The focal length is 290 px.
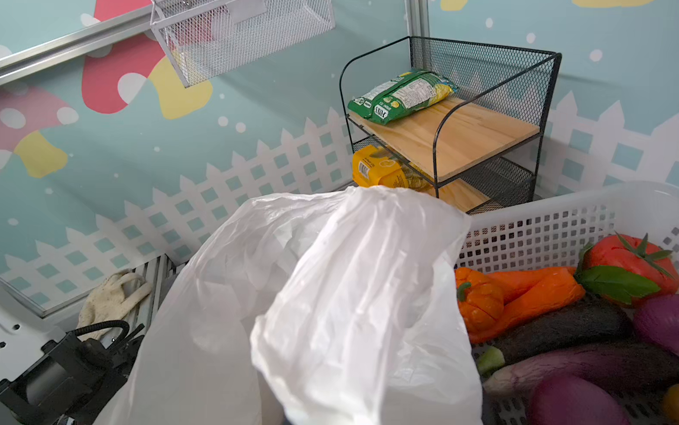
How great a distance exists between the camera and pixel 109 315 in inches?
22.29

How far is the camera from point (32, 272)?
0.582 meters

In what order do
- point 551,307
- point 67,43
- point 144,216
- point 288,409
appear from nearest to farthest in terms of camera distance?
point 288,409, point 551,307, point 67,43, point 144,216

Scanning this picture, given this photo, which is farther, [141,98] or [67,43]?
[141,98]

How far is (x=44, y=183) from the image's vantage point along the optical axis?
51.5cm

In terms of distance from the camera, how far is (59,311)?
2.063 feet

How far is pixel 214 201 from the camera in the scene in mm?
665

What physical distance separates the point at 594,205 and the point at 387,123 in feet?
0.938

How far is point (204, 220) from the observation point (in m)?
0.680

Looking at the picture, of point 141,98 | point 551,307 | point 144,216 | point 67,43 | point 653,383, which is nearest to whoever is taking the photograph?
point 653,383

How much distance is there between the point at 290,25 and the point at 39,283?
72.5 centimetres

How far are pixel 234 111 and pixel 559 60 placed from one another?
21.04 inches

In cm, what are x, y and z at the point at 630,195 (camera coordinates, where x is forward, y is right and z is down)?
(35.9, 34.0, -1.9)

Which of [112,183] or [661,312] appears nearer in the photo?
[661,312]

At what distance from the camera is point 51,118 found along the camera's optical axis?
0.472 metres

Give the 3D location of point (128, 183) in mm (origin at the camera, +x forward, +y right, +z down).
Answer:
(572, -436, -57)

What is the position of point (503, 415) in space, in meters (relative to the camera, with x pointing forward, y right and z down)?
(0.078, 0.041, 0.047)

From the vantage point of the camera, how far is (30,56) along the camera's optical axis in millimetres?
407

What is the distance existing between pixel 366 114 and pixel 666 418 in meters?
0.481

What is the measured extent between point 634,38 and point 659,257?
24.0 cm

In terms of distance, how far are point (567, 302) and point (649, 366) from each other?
0.073m

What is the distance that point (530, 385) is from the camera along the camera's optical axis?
0.313 m

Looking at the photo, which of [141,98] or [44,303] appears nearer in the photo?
[141,98]
